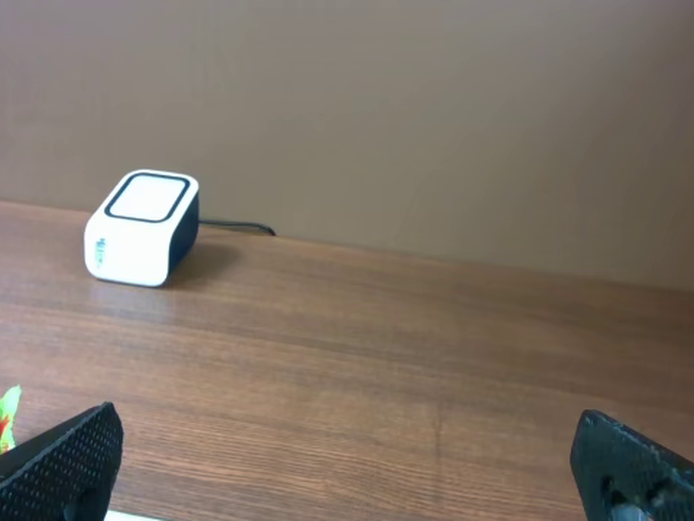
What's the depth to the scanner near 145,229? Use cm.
47.1
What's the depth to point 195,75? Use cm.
56.0
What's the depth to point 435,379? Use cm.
40.2
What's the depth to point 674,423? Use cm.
38.6
